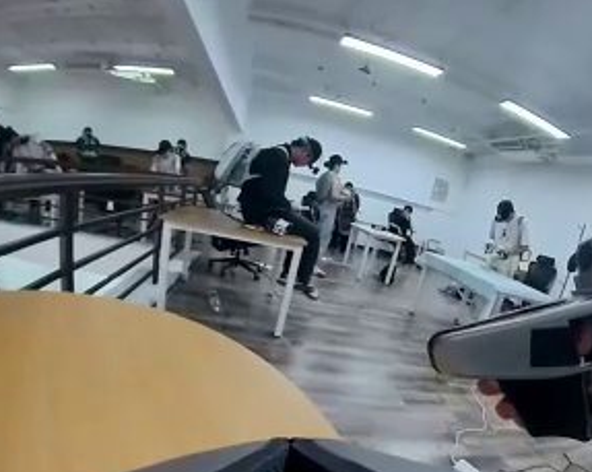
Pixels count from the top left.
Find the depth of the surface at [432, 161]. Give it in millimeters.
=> Approx. 6069 mm
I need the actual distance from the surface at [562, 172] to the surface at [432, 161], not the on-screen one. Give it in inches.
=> Approx. 98.0 in
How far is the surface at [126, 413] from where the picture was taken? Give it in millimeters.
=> Approx. 348 mm
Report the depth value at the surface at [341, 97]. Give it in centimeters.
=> Approx. 595.6 cm
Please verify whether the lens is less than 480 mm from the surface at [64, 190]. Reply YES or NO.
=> NO
